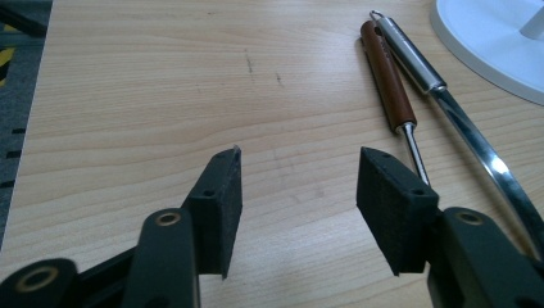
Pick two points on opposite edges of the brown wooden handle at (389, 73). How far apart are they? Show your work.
Real span ≈ 1.8 cm
Edges: (375, 78), (397, 71)
Span in the image = √((397 - 375)² + (78 - 71)²) = 23 px
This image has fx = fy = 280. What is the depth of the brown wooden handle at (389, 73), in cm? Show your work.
Distance = focal length · real span / span in the image = 280 · 1.8 / 23 = 21.9 cm
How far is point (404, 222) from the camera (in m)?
0.072
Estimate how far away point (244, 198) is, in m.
0.166
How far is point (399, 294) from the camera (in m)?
0.149
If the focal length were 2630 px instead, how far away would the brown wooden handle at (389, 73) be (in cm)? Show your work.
Distance = focal length · real span / span in the image = 2630 · 1.8 / 23 = 205.8 cm
